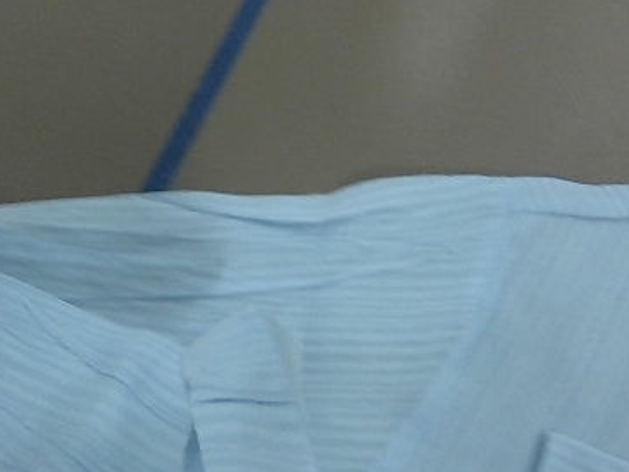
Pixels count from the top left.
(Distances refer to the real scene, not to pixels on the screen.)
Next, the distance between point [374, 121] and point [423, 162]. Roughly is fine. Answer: 3 centimetres.
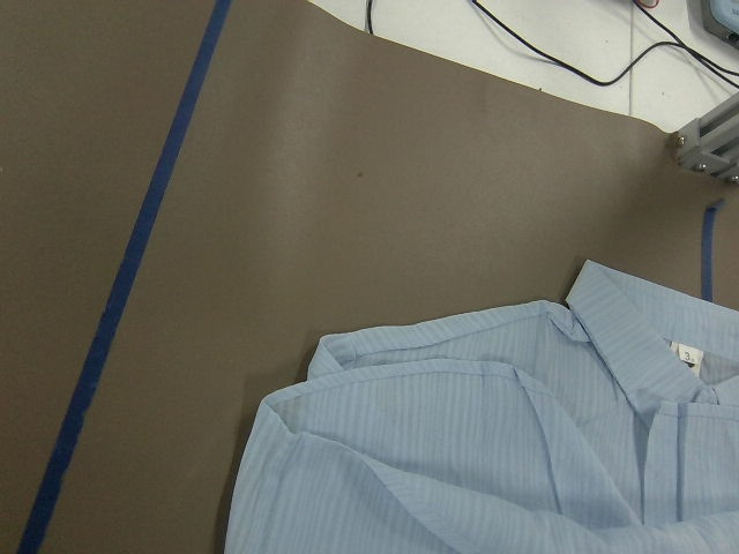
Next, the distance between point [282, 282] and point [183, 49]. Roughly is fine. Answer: 17 centimetres.
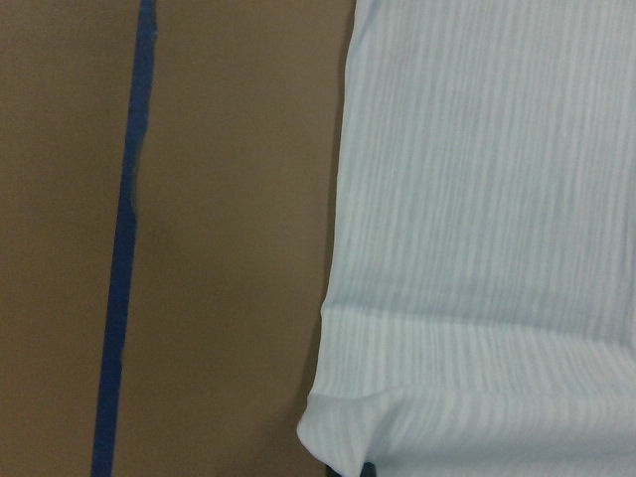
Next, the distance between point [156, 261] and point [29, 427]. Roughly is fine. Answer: 10 centimetres.
